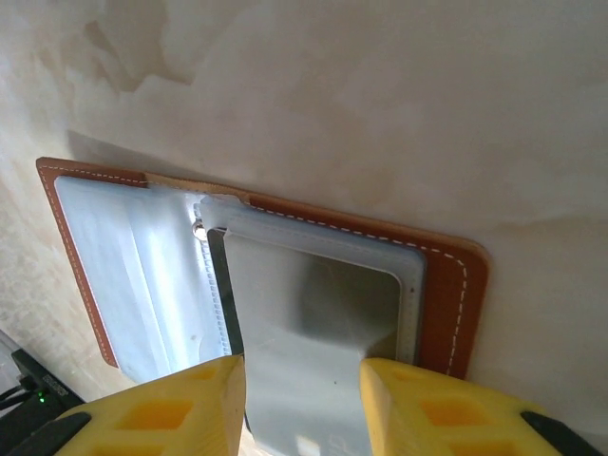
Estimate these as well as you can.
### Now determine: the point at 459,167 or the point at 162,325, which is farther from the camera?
The point at 162,325

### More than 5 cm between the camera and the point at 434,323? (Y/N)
Y

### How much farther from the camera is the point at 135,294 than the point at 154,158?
About 3.1 cm

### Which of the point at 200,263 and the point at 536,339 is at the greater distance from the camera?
The point at 200,263

